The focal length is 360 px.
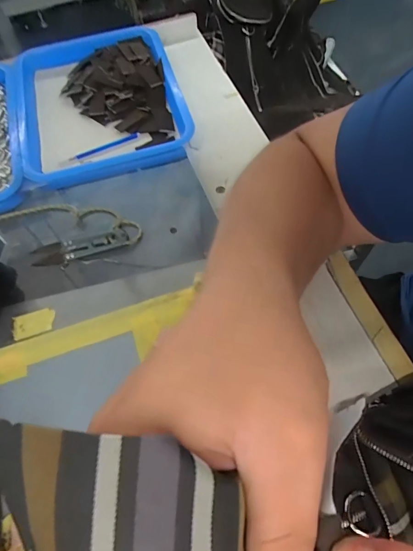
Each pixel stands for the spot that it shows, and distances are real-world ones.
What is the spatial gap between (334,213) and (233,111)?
0.290 metres

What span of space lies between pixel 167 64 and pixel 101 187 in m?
0.230

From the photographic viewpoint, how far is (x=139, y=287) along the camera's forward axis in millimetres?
370

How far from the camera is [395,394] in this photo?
32.1 cm

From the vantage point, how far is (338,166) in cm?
30.1

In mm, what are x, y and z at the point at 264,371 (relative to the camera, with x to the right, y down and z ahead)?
(20, 33, 126)

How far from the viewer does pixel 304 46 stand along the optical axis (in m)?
0.734

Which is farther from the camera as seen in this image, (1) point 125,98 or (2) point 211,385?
(1) point 125,98

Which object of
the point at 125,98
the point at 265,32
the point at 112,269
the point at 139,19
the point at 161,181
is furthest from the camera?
the point at 139,19

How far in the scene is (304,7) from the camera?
62.6 cm

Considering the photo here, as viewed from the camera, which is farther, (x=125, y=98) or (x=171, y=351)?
(x=125, y=98)

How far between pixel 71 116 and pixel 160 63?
0.151 m

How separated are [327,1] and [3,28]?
1.760 meters

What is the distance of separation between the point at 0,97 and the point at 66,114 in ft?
0.312

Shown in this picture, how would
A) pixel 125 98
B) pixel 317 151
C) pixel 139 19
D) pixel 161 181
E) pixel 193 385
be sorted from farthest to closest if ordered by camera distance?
pixel 139 19
pixel 125 98
pixel 161 181
pixel 317 151
pixel 193 385

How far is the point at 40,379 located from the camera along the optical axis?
12.95 inches

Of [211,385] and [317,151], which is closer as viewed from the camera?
[211,385]

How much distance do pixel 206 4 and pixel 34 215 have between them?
20.92 inches

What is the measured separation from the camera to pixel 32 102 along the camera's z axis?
1.726 feet

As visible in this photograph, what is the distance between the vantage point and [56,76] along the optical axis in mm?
561

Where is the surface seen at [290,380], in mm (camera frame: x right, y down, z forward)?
(29, 36, 125)

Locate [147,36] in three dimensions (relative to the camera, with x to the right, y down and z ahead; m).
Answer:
(-0.091, -0.367, 0.560)

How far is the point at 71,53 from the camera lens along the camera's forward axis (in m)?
0.576
